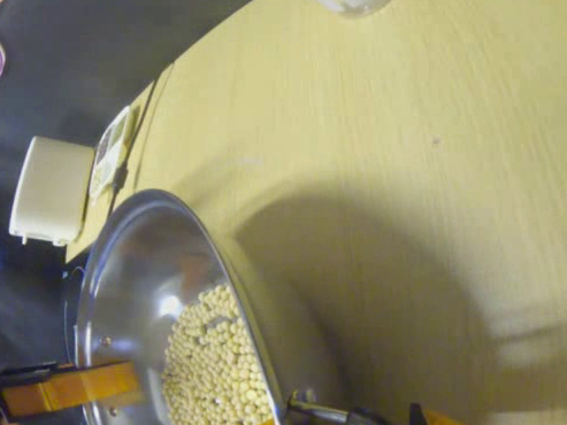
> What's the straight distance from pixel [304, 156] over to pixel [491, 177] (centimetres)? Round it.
approximately 13 centimetres
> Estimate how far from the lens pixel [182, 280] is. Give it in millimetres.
approximately 257 millimetres
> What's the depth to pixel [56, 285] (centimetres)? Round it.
approximately 88 centimetres
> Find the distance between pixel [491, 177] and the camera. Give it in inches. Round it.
approximately 6 inches
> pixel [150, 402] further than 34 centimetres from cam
no
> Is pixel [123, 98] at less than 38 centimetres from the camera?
no
